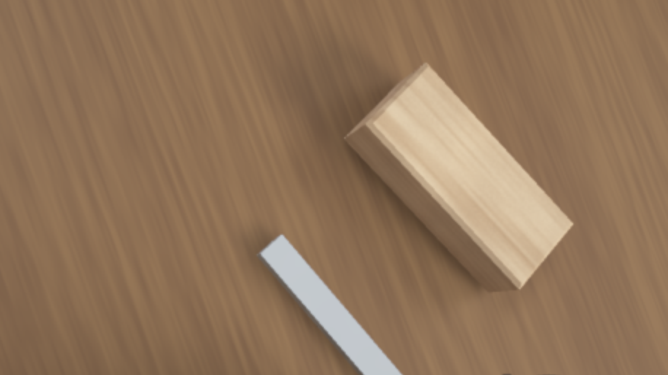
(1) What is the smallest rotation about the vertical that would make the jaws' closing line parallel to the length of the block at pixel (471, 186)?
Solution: 45°
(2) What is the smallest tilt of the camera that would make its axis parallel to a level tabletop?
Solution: 67°
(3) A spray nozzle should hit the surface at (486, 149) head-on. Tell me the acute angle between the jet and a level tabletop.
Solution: 90°
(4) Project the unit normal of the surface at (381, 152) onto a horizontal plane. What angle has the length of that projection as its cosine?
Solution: 1°
